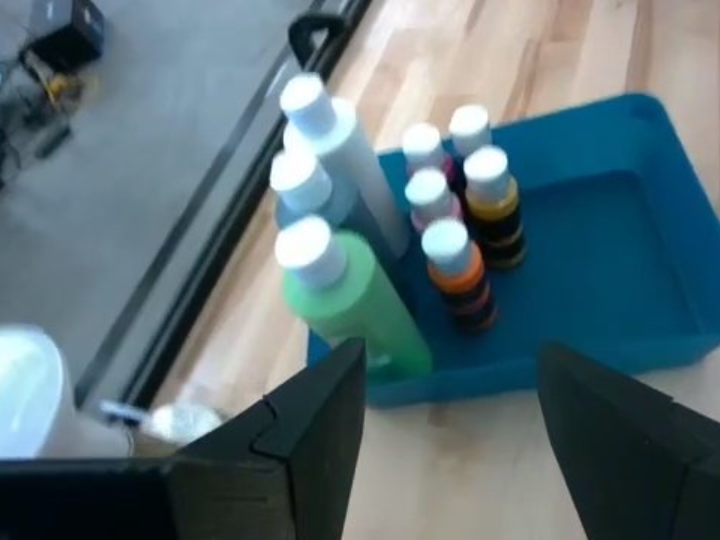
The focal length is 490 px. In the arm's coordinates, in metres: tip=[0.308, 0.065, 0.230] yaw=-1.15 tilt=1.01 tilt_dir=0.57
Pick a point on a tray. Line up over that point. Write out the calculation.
Tray: pixel (681, 293)
Going straight down, the gripper lands at: (519, 530)
Gap right in the image ≈ 0.128 m
Gap up in the image ≈ 0.135 m
Image right, in the arm's axes = (cos(yaw), sin(yaw)) = (cos(-1.15), sin(-1.15)) = (0.408, -0.913)
Image up, in the arm's axes = (-sin(yaw), cos(yaw)) = (0.913, 0.408)
Move = gap right × image right + gap up × image up = 0.128 × (0.408, -0.913) + 0.135 × (0.913, 0.408) = (0.175, -0.062) m
Goal = tip + move = (0.308, 0.065) + (0.175, -0.062) = (0.483, 0.003) m
Distance to move = √(0.175² + (-0.062)²) = 0.186 m
Lined up before the move (within 0.02 m)? 0.186 ≥ 0.02, so no
